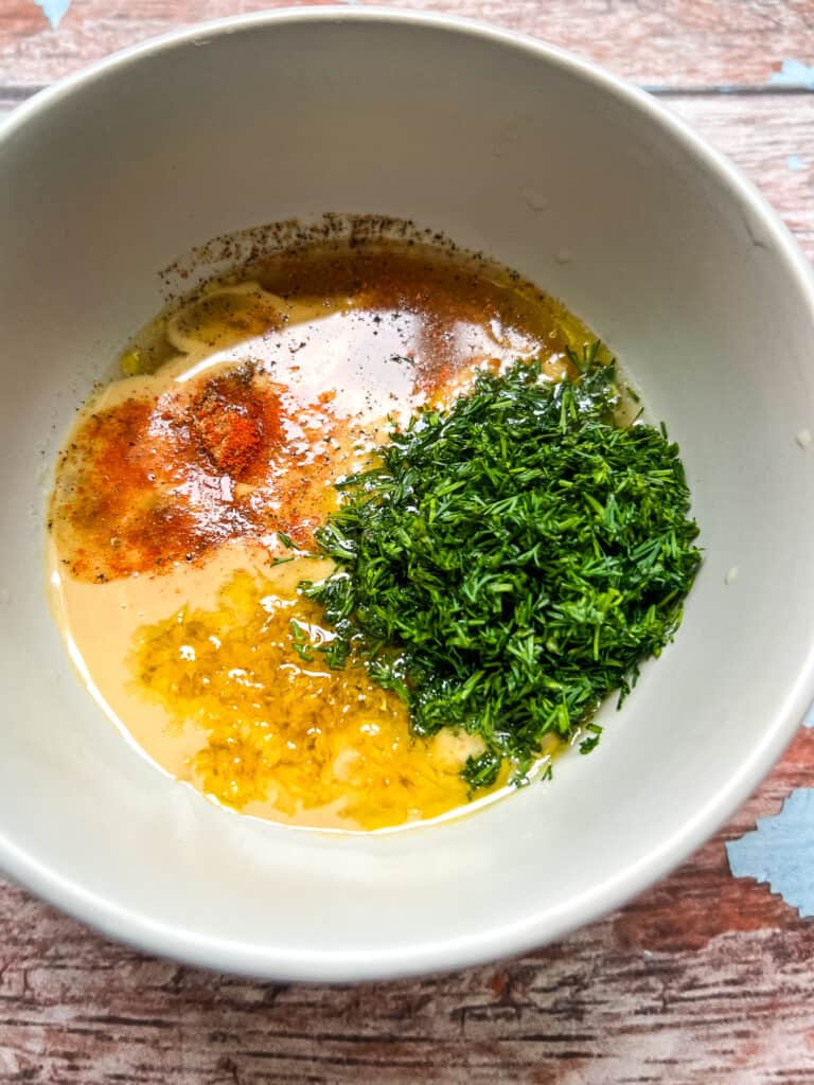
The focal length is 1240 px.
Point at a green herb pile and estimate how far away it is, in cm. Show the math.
Pixel: (510, 559)
Edge pixels: (409, 710), (618, 388)
Size in the image = sqrt((618 - 409)^2 + (710 - 388)^2) = 384 px
Real size: about 6.6 cm
Depth = focal length * real size / size in the image = 1240 * 6.6 / 384 = 21.3 cm
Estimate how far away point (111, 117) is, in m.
0.202
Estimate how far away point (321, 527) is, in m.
0.229
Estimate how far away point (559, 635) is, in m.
0.206
